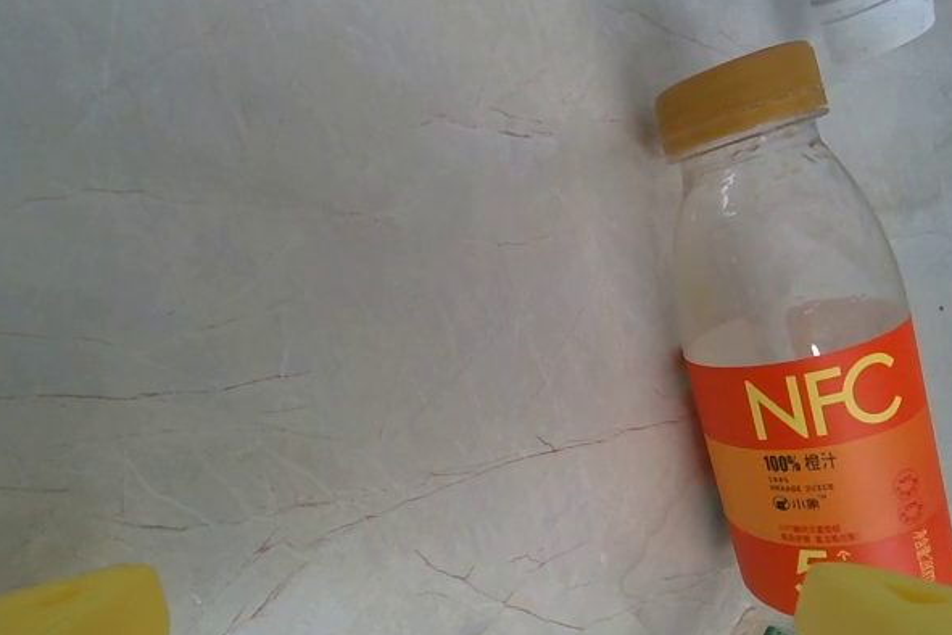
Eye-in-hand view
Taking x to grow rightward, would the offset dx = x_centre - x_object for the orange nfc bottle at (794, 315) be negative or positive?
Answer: negative
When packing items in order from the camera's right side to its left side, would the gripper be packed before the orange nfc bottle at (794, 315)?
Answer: no
